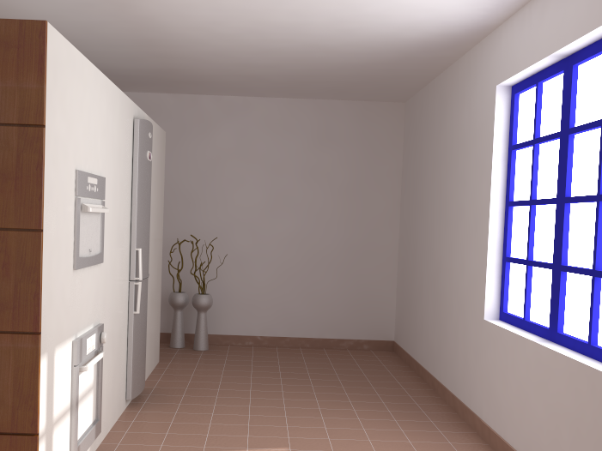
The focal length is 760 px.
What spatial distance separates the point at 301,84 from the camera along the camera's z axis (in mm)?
6878

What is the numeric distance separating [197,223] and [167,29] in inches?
114

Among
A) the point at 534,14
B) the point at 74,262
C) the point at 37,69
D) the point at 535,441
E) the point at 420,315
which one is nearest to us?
the point at 37,69

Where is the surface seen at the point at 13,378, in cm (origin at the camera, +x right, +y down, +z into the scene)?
(-112, 60, 289)

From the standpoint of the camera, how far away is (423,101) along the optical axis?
22.4ft

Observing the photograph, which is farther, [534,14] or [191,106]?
[191,106]

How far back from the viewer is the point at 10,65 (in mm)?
2884

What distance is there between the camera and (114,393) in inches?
177

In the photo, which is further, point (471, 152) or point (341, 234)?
point (341, 234)

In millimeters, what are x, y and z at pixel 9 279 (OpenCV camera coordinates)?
(-1124, 207, 2887)

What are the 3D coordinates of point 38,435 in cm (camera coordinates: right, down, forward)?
(-103, 82, 291)

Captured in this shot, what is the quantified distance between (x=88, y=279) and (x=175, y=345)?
12.1 feet

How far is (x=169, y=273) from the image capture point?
7604 mm

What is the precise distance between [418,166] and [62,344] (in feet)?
14.3

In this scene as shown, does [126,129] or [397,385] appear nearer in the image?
[126,129]

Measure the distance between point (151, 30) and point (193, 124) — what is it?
257 cm

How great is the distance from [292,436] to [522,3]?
9.04 ft

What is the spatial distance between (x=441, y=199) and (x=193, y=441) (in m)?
2.82

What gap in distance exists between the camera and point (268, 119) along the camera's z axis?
7648mm

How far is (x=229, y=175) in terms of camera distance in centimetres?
763

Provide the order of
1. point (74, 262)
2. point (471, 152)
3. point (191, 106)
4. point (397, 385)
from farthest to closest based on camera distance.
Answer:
1. point (191, 106)
2. point (397, 385)
3. point (471, 152)
4. point (74, 262)

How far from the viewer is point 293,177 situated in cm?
766

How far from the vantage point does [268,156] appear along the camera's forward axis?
7.65 m
